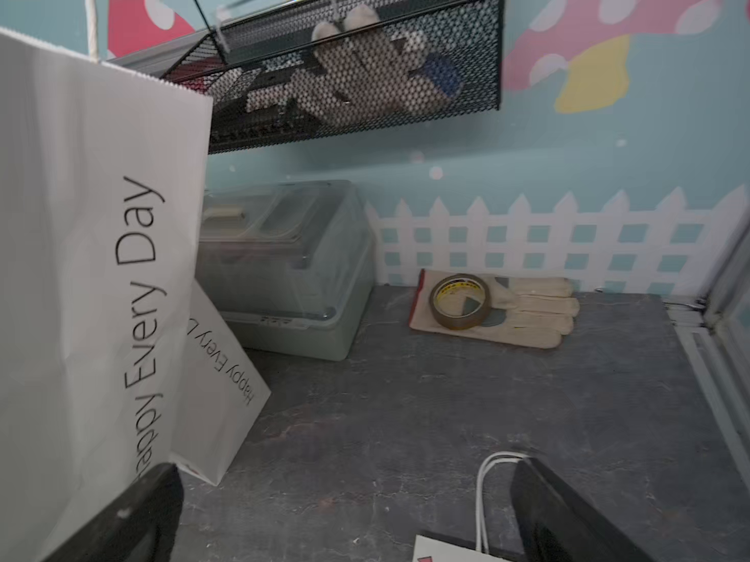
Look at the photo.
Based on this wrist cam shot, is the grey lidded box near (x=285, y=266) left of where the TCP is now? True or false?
true
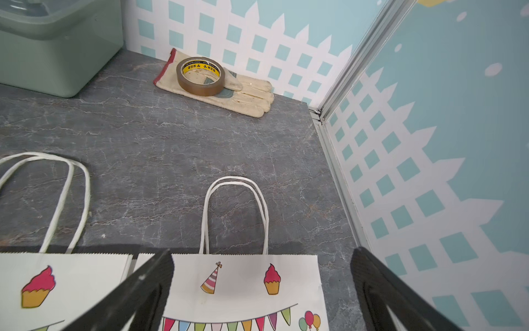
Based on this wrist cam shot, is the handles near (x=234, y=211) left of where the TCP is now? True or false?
true
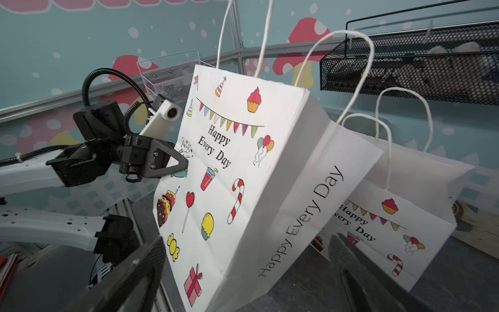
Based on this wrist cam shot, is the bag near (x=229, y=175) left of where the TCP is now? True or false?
true
